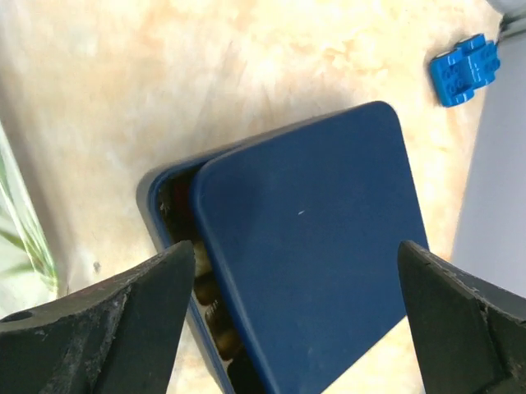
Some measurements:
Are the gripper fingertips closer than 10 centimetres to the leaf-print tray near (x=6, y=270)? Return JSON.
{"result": false}
